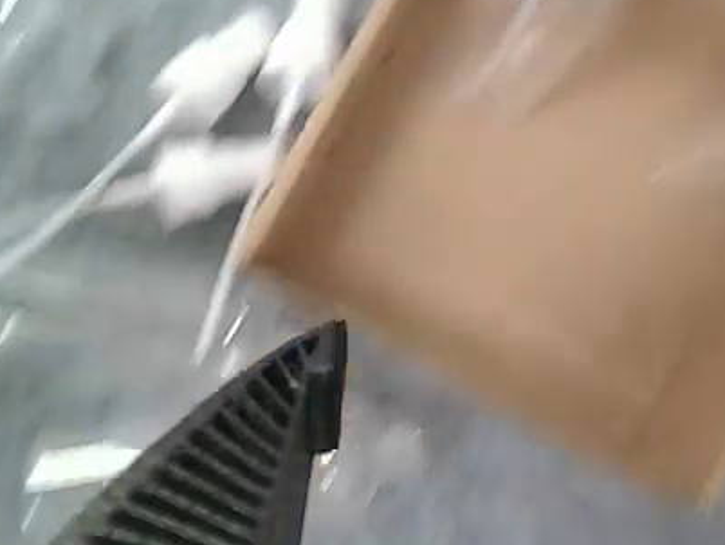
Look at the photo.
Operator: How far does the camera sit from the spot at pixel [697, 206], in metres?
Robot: 0.305 m.
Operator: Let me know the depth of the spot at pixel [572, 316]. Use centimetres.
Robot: 29.9 cm.
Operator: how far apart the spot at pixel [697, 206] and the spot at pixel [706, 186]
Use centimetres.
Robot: 0.9 cm.
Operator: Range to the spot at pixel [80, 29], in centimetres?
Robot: 30.3 cm.
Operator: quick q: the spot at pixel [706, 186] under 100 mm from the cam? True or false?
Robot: False.
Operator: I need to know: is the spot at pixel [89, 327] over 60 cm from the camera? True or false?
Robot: False.
